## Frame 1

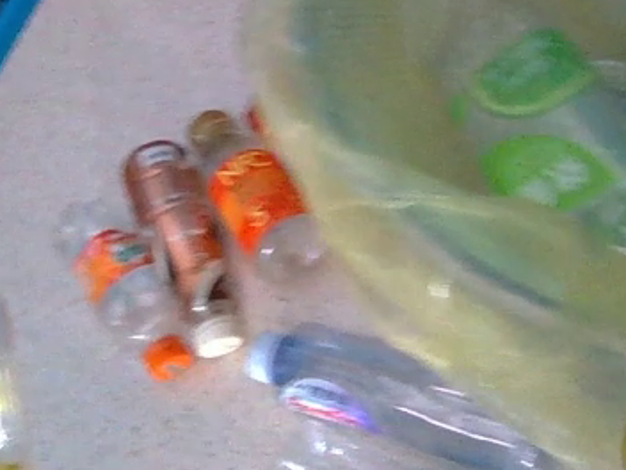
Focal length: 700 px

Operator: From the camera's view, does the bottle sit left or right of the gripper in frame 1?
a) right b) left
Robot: b)
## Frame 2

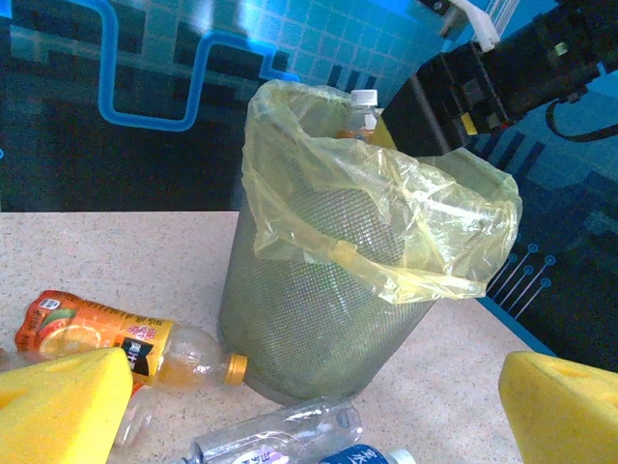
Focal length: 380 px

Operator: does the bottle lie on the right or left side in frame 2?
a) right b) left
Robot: b)
